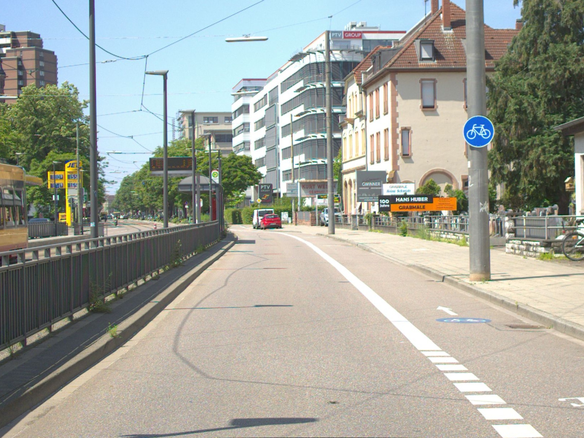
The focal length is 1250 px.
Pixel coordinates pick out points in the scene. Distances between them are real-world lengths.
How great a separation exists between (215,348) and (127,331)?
3.28 feet

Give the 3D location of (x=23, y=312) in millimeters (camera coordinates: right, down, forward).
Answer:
(-2524, 876, 11821)

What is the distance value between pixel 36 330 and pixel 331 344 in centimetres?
348

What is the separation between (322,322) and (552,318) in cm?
305

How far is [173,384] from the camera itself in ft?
35.2

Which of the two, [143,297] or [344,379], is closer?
[344,379]

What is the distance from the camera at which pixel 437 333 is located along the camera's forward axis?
51.1ft

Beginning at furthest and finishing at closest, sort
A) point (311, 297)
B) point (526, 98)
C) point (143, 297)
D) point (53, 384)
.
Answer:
point (526, 98) → point (311, 297) → point (143, 297) → point (53, 384)

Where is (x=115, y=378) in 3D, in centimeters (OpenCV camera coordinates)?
(-155, 139, 1104)

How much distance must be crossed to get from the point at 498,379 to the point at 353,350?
2955mm

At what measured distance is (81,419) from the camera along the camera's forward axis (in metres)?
8.98

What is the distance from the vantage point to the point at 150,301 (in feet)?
62.0

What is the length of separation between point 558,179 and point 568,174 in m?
1.01

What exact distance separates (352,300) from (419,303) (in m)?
1.27

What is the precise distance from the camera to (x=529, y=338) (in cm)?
1492

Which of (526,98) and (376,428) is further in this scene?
(526,98)

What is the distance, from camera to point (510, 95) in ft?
162

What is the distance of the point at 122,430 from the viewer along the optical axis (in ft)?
28.3

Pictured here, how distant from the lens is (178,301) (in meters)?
20.2

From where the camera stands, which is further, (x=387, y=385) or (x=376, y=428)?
(x=387, y=385)

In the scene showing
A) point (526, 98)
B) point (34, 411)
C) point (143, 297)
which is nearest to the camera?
point (34, 411)

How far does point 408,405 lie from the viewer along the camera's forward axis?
9361 millimetres

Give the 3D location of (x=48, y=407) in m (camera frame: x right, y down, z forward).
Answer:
(-1.84, 1.41, 9.47)
